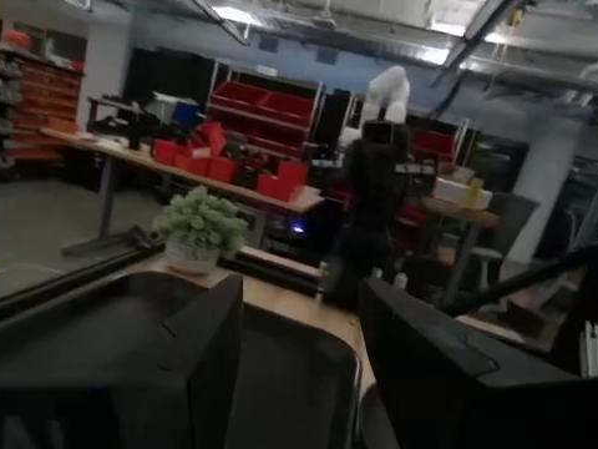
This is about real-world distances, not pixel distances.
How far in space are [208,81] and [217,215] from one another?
485.2 cm

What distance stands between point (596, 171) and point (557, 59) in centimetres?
135.9

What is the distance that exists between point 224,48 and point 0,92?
2.65m

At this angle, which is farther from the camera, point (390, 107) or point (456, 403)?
point (390, 107)

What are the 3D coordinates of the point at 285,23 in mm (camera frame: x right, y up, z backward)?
(-167, 2442, -4899)

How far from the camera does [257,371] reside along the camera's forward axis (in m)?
0.45

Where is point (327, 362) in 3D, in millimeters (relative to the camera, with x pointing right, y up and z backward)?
(34, -174, -512)

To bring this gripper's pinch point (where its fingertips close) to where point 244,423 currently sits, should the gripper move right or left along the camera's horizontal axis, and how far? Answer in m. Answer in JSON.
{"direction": "left", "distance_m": 0.053}

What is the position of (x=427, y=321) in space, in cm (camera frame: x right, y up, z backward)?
(2.5, -1.9, -8.1)

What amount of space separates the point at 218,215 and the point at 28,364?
373mm

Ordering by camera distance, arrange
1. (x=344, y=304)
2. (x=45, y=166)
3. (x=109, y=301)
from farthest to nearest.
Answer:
(x=45, y=166), (x=344, y=304), (x=109, y=301)

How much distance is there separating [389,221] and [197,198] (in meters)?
0.33

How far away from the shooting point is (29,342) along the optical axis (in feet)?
1.24

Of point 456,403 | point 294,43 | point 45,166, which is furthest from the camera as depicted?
point 294,43

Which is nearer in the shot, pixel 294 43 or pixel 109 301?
pixel 109 301

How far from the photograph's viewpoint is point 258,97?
496.5 centimetres

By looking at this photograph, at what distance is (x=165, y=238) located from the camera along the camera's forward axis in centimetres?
71.8

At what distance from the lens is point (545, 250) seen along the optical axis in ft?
15.77

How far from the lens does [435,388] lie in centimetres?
7.1

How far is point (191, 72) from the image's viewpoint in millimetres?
5038

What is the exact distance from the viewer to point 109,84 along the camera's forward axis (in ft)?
16.66

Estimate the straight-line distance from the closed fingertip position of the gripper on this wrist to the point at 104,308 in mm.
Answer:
453

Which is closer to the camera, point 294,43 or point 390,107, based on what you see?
point 390,107

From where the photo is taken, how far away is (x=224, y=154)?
8.802ft

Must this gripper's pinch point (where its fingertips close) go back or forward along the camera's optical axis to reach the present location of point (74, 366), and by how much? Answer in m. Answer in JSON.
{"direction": "forward", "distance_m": 0.259}

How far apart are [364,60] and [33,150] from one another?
13.132ft

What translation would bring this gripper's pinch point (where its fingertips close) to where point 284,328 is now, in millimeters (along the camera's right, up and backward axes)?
(-23, -123, -446)
